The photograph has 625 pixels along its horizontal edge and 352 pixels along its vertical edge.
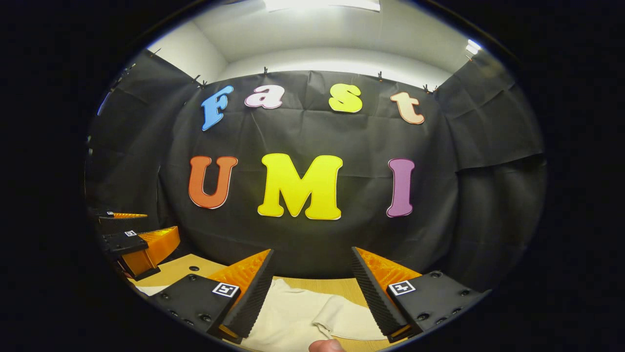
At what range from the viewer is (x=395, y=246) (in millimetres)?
616

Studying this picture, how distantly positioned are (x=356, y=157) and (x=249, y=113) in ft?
2.017

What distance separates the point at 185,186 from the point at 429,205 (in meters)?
1.318

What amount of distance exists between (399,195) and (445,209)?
1.139ft

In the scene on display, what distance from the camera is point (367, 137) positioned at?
2.327 ft

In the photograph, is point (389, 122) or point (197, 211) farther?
point (389, 122)

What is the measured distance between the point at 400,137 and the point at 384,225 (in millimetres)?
512

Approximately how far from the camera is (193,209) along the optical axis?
643 mm

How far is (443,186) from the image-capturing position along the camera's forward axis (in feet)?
2.124

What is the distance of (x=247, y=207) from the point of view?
0.652m

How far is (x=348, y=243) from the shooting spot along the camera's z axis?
0.620 m

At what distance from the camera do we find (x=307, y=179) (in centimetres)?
66.2

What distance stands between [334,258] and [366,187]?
0.386m

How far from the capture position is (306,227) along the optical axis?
0.632 meters

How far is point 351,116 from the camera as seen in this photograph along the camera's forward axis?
2.425 feet

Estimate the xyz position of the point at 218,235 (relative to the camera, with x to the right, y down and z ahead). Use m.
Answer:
(-0.469, 0.308, 0.628)

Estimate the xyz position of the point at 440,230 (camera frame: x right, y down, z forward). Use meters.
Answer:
(0.693, 0.310, 0.602)

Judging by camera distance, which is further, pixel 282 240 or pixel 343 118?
pixel 343 118

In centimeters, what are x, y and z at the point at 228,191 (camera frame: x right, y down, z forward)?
(-40.4, 5.9, 66.4)

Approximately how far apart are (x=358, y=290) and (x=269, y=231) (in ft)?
1.598
